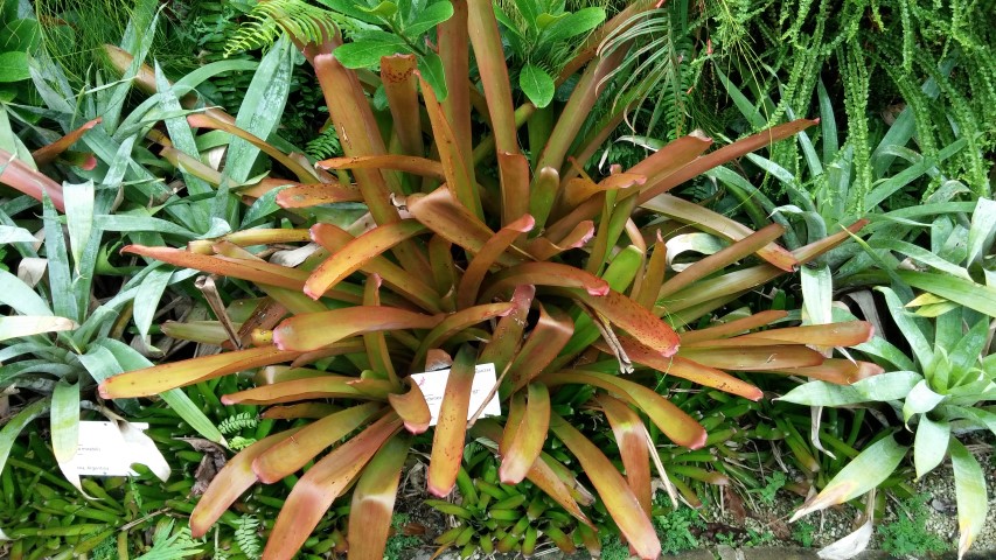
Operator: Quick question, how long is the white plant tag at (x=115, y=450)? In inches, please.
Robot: 3.9 inches
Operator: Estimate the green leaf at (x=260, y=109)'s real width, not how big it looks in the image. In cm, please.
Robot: 5.4 centimetres
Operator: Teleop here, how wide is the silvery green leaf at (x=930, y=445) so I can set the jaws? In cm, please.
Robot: 4.0 centimetres
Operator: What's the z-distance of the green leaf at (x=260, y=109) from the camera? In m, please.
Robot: 1.173 metres
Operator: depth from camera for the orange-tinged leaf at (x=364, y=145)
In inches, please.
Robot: 40.3 inches
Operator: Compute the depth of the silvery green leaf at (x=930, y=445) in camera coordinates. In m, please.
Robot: 1.046 metres
